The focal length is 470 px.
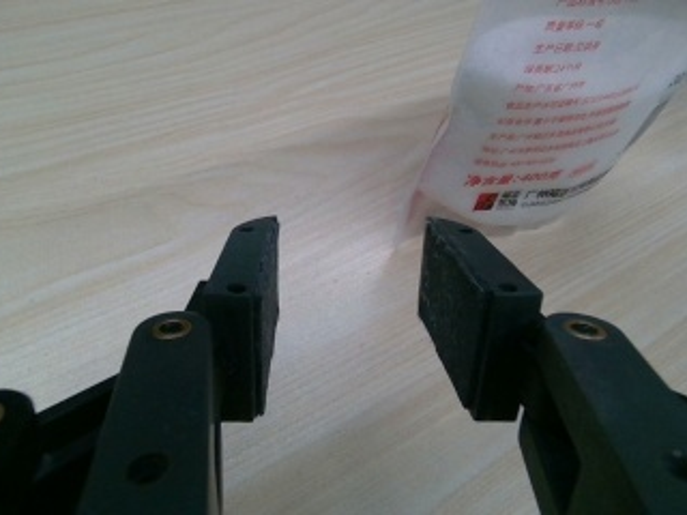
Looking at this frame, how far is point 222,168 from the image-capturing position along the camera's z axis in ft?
0.661

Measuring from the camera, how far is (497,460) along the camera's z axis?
14.5cm

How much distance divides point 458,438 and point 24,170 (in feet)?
0.638

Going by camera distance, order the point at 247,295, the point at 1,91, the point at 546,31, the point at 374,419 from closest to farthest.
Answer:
the point at 247,295
the point at 546,31
the point at 374,419
the point at 1,91

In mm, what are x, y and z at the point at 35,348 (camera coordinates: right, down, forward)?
(-98, 29, 143)

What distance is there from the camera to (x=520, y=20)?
12.3 centimetres

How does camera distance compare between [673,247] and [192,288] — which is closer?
[192,288]

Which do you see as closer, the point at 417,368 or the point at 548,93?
the point at 548,93

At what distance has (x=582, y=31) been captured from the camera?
0.127 m

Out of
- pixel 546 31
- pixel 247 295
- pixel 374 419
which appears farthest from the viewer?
pixel 374 419

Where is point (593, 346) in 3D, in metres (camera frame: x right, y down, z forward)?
(0.038, 0.014, 0.073)

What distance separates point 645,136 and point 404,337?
0.650ft

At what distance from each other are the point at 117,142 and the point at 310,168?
86 mm

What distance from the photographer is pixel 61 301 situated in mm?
154

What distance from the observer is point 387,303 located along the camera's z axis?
17.3 centimetres

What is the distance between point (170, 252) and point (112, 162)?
0.185 feet

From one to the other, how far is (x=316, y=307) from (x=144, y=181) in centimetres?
9.2

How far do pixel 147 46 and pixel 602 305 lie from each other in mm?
255

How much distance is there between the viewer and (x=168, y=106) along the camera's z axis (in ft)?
0.725

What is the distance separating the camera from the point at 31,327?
0.147 meters

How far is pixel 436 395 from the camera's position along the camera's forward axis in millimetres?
154

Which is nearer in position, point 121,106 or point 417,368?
point 417,368

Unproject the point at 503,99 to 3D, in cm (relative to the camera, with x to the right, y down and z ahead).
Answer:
(4.6, -4.6, 13.8)
